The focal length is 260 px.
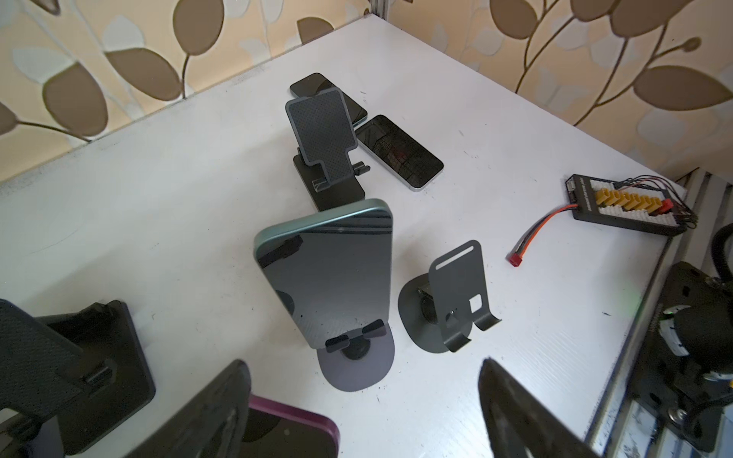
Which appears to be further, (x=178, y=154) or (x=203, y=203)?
(x=178, y=154)

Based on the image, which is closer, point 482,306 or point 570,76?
point 482,306

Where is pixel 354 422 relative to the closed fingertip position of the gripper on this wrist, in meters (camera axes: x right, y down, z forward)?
(-0.011, 0.125, 0.149)

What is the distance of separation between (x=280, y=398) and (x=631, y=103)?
0.680 metres

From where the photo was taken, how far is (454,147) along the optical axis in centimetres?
42.3

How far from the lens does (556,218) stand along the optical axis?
14.35 inches

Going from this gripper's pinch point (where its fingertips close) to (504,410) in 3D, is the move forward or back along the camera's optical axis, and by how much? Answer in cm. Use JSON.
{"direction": "back", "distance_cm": 1.8}

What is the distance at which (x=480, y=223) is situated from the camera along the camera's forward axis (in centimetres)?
35.5

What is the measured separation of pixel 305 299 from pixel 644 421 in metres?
0.357

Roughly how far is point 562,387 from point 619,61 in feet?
1.628

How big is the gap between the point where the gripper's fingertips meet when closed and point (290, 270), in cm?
6.4

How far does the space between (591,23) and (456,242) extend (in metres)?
0.432

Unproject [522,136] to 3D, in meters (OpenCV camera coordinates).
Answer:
(0.272, -0.147, 0.443)

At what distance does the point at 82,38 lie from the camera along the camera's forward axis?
0.354 metres

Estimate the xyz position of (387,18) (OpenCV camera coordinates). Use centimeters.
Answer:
(5.7, -52.2, 68.2)

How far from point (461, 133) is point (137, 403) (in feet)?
1.731

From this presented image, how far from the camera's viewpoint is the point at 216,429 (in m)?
0.075

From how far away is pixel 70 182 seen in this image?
0.360 m

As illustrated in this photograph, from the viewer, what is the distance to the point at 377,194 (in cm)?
37.3

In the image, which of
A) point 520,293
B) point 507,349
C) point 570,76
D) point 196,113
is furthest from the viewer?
point 570,76

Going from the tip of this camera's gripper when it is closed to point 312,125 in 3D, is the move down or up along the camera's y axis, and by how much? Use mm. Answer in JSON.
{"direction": "up", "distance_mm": 159}

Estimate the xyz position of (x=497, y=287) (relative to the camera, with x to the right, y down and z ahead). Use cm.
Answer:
(16.1, 6.9, 31.3)

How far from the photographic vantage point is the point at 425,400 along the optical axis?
0.255m

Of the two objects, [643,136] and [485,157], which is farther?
[643,136]

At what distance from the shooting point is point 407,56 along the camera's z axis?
21.55 inches

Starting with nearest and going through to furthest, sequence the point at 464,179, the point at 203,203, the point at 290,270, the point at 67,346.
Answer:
1. the point at 290,270
2. the point at 67,346
3. the point at 203,203
4. the point at 464,179

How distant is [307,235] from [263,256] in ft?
0.074
